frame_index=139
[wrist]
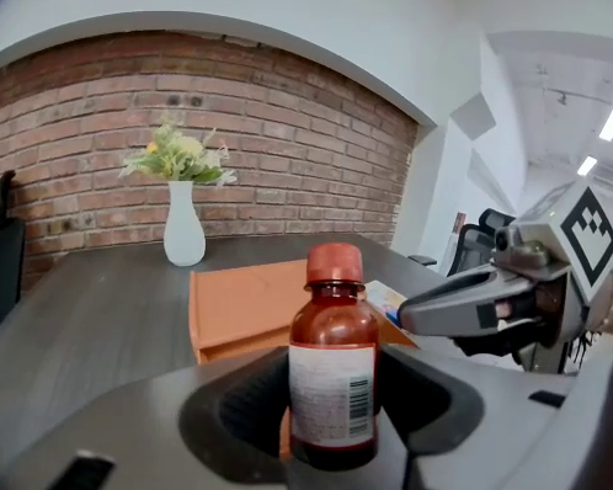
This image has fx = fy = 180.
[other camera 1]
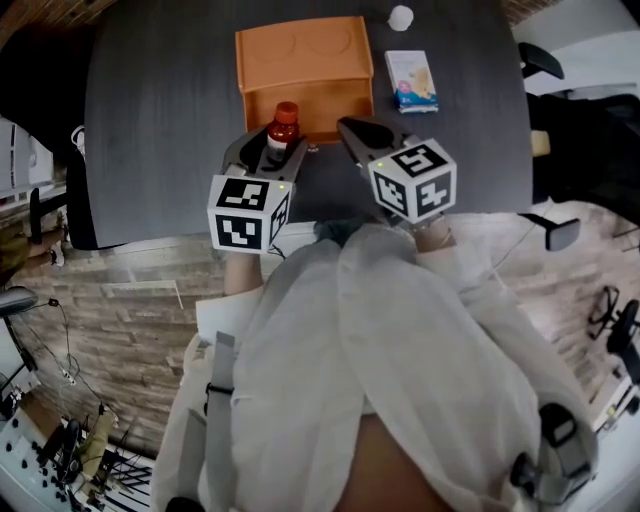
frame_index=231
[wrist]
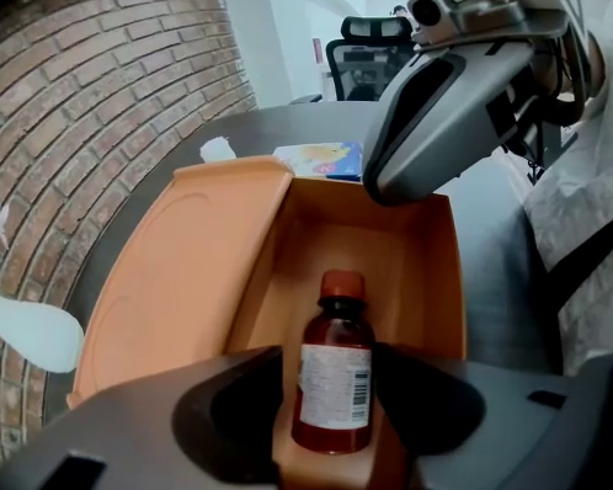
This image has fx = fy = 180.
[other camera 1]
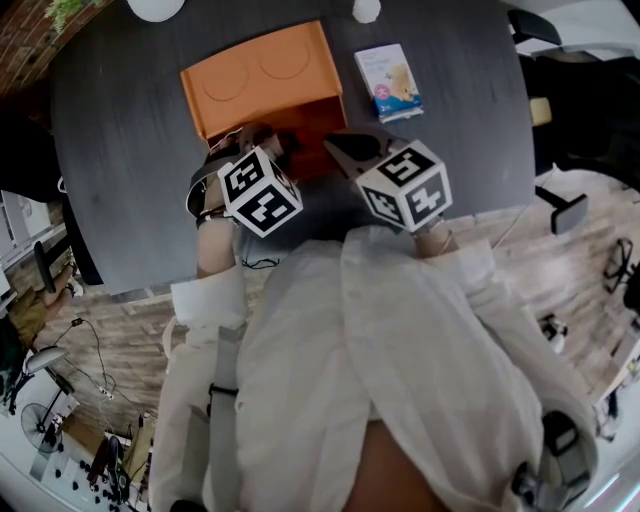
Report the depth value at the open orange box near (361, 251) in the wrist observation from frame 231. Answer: 15.9 cm
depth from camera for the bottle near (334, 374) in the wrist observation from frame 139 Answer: 6.3 cm
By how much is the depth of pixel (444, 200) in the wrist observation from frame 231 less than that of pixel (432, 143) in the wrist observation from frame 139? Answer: 67.5 cm
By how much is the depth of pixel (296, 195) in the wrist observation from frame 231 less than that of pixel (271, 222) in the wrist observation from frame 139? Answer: 53.2 cm
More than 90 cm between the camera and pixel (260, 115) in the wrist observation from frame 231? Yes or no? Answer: no
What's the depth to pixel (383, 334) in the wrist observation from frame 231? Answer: 12.0 cm
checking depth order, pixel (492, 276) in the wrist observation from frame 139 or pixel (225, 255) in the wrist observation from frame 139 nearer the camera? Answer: pixel (492, 276) in the wrist observation from frame 139
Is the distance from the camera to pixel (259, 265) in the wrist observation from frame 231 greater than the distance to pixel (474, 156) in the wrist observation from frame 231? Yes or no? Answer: yes
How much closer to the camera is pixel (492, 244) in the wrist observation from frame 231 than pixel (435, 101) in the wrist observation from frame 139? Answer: 54.4 cm
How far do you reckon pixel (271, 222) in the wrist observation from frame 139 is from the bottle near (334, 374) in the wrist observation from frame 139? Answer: 66.0 cm
